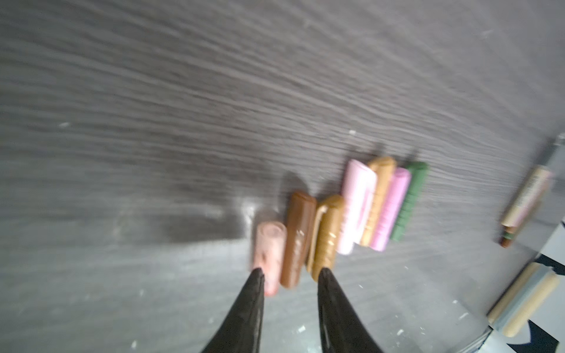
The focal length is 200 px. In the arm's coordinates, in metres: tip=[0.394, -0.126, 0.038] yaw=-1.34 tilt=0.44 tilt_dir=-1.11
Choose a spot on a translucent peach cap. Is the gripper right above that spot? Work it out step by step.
Translucent peach cap: pixel (268, 254)
Where the gripper would land: (277, 262)
Error right in the picture ~ -0.004 m
Error up in the picture ~ 0.007 m
Picture right, in the arm's axes = (cos(yaw), sin(yaw)) = (cos(-1.34), sin(-1.34)) = (0.229, -0.973)
Picture up, in the arm's axes = (-sin(yaw), cos(yaw)) = (0.973, 0.229)
Move = error right * picture right + error up * picture up = -0.004 * (0.229, -0.973) + 0.007 * (0.973, 0.229) = (0.006, 0.005) m
New position = tip + move = (0.394, -0.126) + (0.006, 0.005) = (0.400, -0.121) m
Length of the move = sqrt(0.006**2 + 0.005**2) = 0.008 m
Lined up (within 0.02 m)? 0.008 < 0.02, so yes
